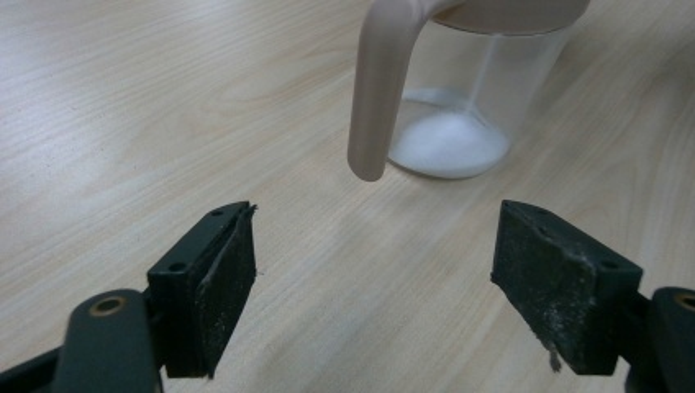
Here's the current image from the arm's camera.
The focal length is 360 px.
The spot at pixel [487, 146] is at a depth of 0.166 meters.
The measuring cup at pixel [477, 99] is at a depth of 0.145 meters.
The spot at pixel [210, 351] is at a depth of 0.070 meters.
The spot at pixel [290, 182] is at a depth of 0.173 meters.
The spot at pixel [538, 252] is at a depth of 0.078 meters.
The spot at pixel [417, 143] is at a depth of 0.165 meters.
